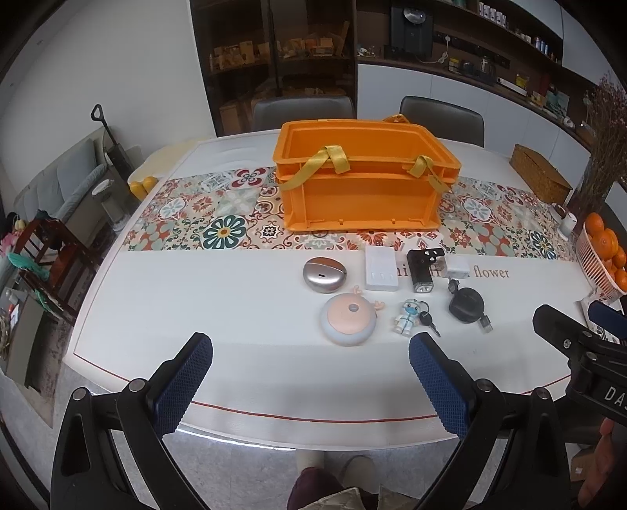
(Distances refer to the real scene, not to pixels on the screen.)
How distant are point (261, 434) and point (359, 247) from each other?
314 mm

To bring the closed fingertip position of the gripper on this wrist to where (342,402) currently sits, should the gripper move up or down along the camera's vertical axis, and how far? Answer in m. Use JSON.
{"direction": "down", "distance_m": 0.124}

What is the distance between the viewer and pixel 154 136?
1.465m

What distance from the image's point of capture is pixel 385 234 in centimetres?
41.1

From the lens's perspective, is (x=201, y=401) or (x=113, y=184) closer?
(x=201, y=401)

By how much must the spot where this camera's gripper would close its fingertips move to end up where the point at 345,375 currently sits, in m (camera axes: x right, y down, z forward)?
(0.043, 0.098, 0.140)

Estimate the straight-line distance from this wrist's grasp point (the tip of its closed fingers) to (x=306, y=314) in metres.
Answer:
0.198

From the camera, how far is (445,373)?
0.247ft

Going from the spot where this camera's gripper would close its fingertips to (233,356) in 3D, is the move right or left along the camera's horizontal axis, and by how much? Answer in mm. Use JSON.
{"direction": "left", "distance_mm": 102}

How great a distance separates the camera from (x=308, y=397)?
0.841ft

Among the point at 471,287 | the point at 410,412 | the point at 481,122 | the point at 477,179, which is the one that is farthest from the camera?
the point at 481,122

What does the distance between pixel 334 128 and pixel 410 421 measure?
0.503 meters

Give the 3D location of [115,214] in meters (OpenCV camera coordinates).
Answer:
(-1.541, -0.410, 1.402)

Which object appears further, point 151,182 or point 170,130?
point 170,130

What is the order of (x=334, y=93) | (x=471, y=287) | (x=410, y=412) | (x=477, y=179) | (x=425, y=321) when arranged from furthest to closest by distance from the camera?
1. (x=334, y=93)
2. (x=477, y=179)
3. (x=471, y=287)
4. (x=425, y=321)
5. (x=410, y=412)

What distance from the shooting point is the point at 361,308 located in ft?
0.960

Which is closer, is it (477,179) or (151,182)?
(477,179)

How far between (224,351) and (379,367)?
0.666 ft

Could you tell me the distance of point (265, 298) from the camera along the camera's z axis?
1.133ft

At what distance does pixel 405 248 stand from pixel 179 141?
6.355ft

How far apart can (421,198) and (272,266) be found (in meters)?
0.273

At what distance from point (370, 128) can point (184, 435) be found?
1.283 metres

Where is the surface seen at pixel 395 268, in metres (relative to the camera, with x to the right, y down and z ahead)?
(0.127, 0.002, 0.346)

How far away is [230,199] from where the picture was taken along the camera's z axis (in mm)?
508

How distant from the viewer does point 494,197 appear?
0.483m

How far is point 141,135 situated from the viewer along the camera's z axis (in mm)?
1427

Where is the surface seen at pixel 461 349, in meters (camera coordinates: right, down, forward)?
(0.210, 0.115, 0.274)
